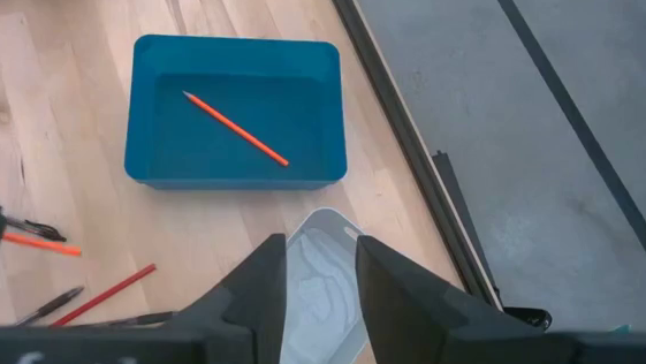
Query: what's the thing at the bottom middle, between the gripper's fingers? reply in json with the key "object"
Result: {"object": "light grey plastic bin"}
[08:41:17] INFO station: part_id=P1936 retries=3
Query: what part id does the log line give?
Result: it's P1936
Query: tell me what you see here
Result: a gripper is over a wooden table with a teal bin holding an orange pencil, a light grey bin, and some pens and pencils lying off to the left.
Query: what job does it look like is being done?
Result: it looks like pens and pencils are being sorted into bins.
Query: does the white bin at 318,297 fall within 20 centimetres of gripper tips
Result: no
